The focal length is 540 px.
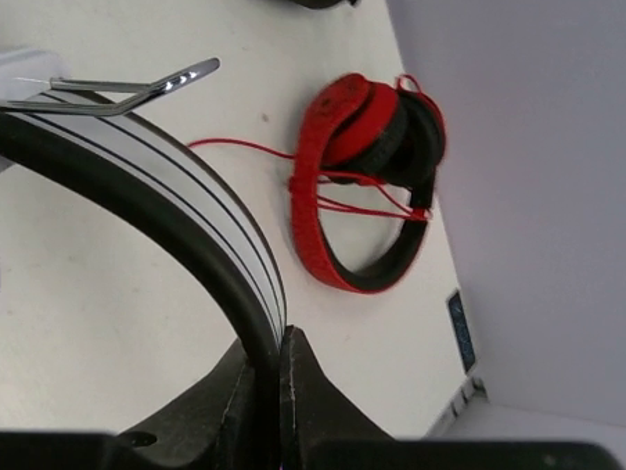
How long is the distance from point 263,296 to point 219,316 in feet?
1.009

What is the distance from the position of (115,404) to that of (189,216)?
29.3cm

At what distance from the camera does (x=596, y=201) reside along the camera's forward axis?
53.9 centimetres

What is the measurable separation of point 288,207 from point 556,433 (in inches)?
17.34

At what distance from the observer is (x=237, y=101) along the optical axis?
43.4 centimetres

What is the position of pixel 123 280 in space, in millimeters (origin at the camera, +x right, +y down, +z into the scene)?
(-126, 31, 356)

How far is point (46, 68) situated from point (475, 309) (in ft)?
2.093

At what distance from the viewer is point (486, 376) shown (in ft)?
2.341

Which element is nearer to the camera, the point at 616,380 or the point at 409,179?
the point at 409,179

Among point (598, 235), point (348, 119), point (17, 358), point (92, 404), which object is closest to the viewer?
point (17, 358)

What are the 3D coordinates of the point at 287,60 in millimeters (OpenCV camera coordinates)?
(-22, -148, 475)

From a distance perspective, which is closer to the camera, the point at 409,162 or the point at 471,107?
the point at 409,162

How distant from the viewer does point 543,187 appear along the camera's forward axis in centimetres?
56.7

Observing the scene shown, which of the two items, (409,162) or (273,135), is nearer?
(273,135)

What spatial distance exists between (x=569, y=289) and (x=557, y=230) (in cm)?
6.9

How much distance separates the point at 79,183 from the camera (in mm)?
90

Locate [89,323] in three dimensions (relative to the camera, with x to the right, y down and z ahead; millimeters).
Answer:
(-142, 56, 336)

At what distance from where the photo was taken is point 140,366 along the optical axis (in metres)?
0.360

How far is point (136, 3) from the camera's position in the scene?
1.229 ft

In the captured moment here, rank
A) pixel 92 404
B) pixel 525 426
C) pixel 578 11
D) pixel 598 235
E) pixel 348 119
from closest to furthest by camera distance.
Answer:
pixel 92 404 → pixel 348 119 → pixel 578 11 → pixel 598 235 → pixel 525 426

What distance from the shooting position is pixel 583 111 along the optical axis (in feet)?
1.689

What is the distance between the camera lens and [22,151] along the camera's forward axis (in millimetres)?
88

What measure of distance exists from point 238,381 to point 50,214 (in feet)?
0.893
